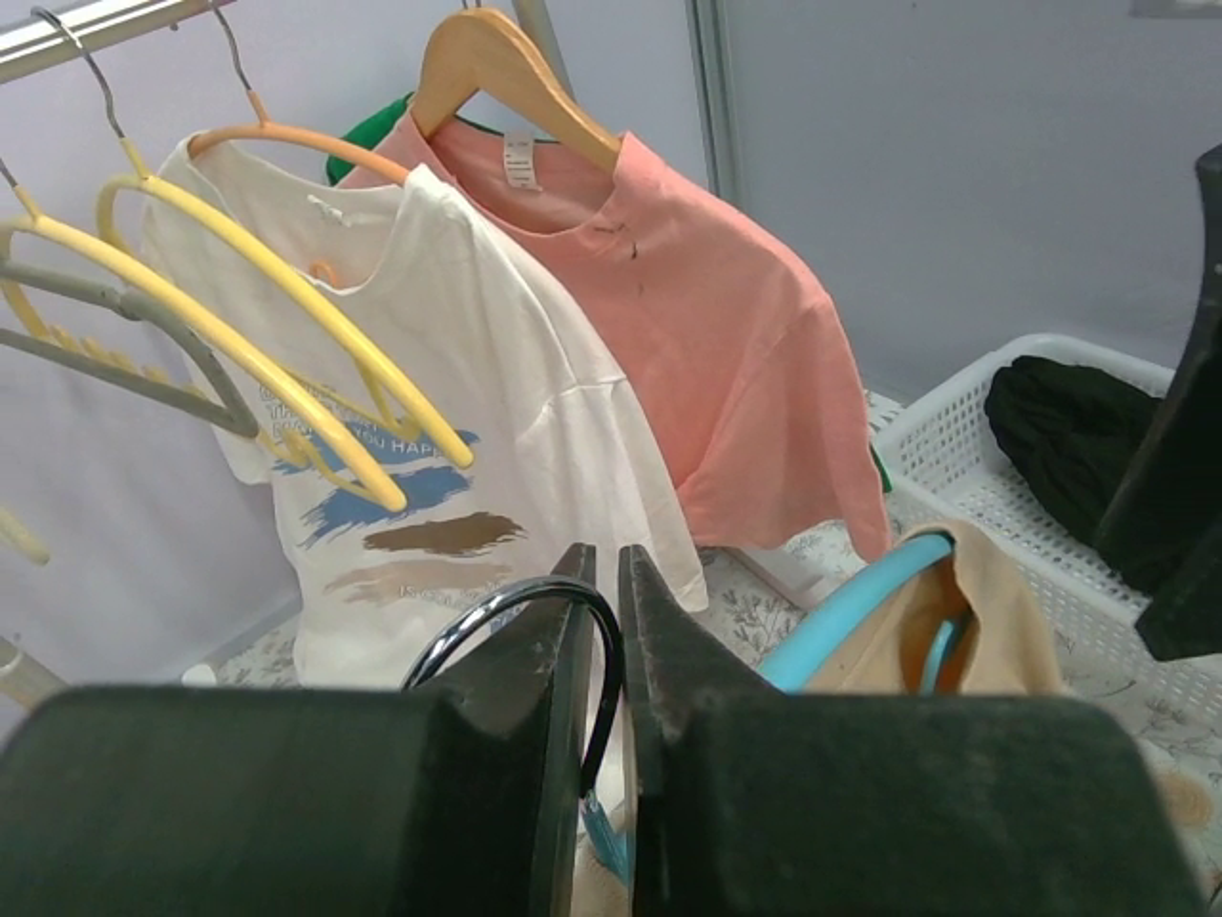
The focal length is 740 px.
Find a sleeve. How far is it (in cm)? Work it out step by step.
Pixel: (787, 467)
Edges: (704, 459), (867, 427)
Size in pixels = √((867 - 704)² + (459 - 427)²) = 166 px
Actual size ≈ 11.3 cm
Depth = focal length · actual size / size in pixels = 740 · 11.3 / 166 = 50.4 cm
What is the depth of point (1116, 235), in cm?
62.2
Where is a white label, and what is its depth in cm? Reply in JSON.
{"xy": [520, 144], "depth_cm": 49.1}
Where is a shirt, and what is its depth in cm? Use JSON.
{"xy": [499, 344], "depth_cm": 39.8}
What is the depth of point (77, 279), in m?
0.338
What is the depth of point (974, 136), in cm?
66.7
